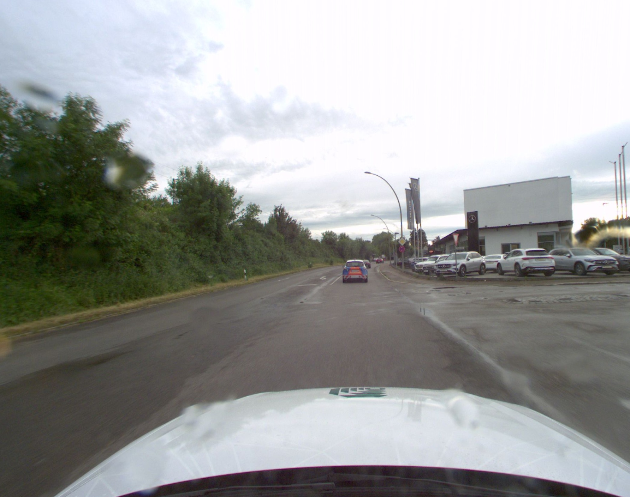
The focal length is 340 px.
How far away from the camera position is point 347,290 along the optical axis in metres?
17.4

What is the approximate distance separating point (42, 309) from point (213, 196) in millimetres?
18978

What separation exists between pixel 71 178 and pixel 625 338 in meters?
18.8

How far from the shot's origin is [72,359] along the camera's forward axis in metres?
6.37

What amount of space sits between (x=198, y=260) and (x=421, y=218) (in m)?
20.0

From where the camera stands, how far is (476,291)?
1427cm

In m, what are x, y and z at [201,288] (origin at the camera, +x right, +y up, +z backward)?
(-7.18, -2.57, -23.06)

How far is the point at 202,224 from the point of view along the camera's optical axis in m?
30.5

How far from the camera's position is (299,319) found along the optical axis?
9.16 meters

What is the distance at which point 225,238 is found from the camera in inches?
1211

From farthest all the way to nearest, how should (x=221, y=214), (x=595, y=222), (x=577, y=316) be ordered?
1. (x=595, y=222)
2. (x=221, y=214)
3. (x=577, y=316)

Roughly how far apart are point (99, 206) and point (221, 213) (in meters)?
16.2

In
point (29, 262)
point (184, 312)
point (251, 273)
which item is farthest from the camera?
point (251, 273)

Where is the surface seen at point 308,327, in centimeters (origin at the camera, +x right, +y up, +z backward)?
(-12, -182, -794)

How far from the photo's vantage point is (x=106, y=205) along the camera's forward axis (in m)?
15.5

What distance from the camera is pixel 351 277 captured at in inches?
861

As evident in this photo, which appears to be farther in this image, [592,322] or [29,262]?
[29,262]

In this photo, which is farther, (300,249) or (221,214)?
(300,249)

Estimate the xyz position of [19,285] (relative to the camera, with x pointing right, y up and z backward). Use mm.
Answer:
(-9885, -1259, -12805)

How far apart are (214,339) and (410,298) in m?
8.30

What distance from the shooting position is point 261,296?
16004 mm

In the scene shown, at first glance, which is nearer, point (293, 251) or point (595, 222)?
point (595, 222)

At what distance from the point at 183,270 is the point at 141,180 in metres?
9.42
